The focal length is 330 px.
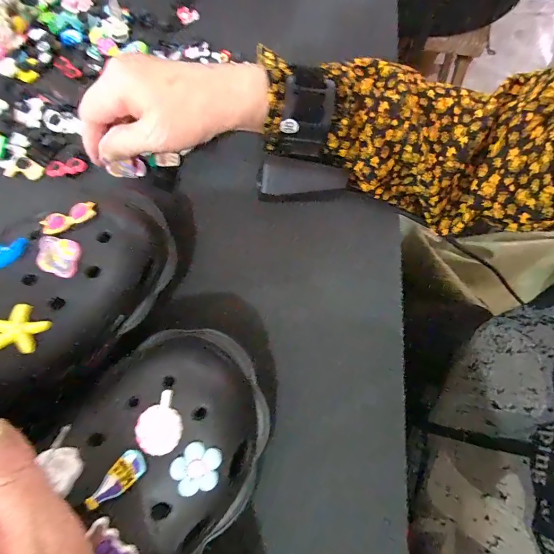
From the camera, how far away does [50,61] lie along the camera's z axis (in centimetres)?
34.5

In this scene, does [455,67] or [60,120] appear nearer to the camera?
[60,120]

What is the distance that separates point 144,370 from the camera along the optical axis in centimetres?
17.9

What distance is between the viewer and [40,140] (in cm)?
31.5

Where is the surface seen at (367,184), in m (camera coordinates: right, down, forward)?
(0.073, -0.074, 0.264)

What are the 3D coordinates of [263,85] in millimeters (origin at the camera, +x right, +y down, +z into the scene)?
(-9, -131, 225)

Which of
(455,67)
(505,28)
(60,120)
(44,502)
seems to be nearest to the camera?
(44,502)

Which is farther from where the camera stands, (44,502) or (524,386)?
(524,386)

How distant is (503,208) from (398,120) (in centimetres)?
10.1

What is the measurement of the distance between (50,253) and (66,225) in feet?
0.063

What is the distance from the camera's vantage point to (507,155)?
0.736 ft

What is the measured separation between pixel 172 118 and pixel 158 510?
226 millimetres

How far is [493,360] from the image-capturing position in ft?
0.764

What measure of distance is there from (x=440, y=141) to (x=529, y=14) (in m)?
1.965

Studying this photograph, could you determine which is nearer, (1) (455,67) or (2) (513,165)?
(2) (513,165)

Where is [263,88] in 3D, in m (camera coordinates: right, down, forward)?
(-0.009, -0.129, 0.225)

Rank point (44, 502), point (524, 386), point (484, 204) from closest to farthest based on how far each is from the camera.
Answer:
point (44, 502)
point (524, 386)
point (484, 204)

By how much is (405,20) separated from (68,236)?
936mm

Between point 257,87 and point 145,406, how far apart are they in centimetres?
21.2

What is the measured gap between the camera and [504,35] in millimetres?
1583

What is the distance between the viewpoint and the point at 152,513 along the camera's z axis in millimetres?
155

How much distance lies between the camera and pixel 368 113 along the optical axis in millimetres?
232

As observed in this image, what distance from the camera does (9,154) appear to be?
1.018 ft
